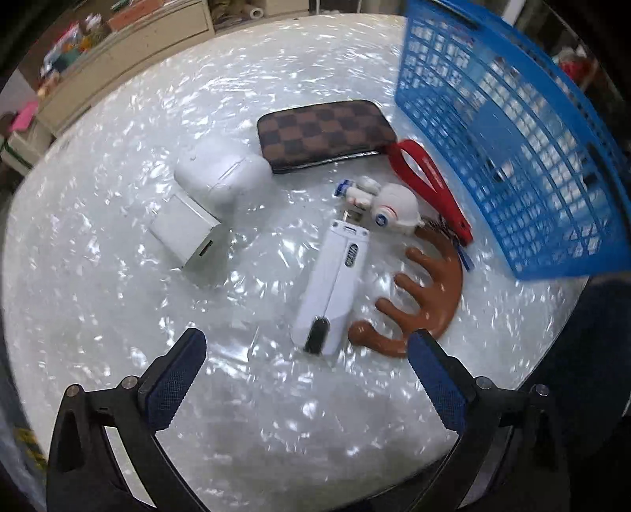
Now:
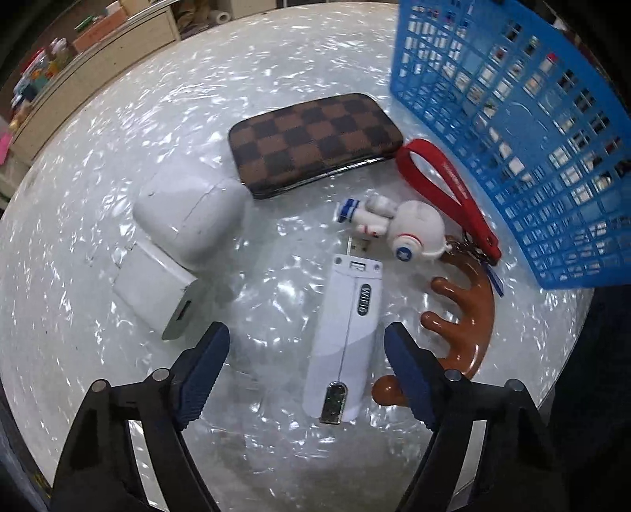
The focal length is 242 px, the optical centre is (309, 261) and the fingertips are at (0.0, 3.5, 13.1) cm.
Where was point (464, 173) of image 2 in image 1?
[447, 171]
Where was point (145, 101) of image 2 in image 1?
[185, 86]
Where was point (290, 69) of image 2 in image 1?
[313, 74]
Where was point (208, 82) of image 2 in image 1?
[242, 77]
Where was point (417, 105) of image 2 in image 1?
[414, 114]
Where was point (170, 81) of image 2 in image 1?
[208, 72]
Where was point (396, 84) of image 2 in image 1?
[399, 95]
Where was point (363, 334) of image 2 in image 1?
[347, 282]
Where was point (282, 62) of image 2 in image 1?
[307, 67]
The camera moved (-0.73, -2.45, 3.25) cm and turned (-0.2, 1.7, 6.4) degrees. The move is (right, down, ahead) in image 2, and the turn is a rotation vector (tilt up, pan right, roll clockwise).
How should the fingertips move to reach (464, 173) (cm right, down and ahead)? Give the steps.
In image 1: (447, 171)
Lens distortion: too large to triangulate
Depth ≈ 13.8 cm
Right of the camera ≈ 11.0 cm
Down from the camera ≈ -6.2 cm
From the fingertips = (right, down, depth) - fingertips = (11.0, -6.2, 13.8) - (0.0, 3.5, 13.1) = (11.0, -9.7, 0.7) cm
Would the fingertips close on that exact spot? no
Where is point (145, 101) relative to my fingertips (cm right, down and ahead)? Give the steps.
In image 1: (185, 86)
Lens distortion: too large to triangulate
Depth ≈ 15.8 cm
Right of the camera ≈ -16.3 cm
Down from the camera ≈ -15.9 cm
From the fingertips = (right, down, depth) - fingertips = (-16.3, -15.9, 15.8) - (0.0, 3.5, 13.1) = (-16.3, -19.4, 2.7) cm
Would the fingertips close on that exact spot? no
